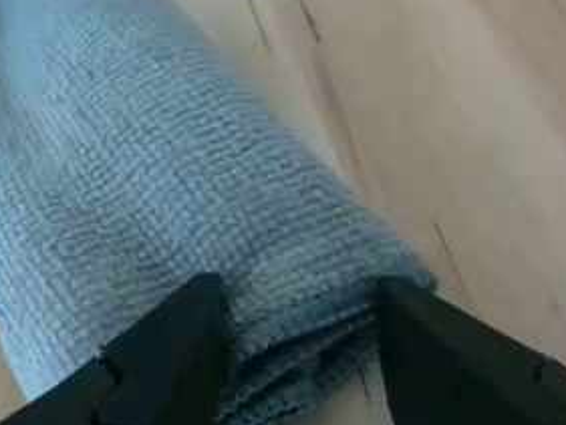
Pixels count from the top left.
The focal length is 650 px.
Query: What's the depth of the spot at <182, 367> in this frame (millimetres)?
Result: It's roughly 73 millimetres from the lens.
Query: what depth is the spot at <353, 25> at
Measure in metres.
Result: That's 0.159 metres.
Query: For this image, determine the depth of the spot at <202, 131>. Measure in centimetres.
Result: It's about 11.8 centimetres away.
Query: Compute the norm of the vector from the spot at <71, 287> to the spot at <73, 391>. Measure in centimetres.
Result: Around 4.5 centimetres, point to point.
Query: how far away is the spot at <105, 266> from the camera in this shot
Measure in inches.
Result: The spot at <105, 266> sits about 4.3 inches away.
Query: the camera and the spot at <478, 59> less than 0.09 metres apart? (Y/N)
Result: N
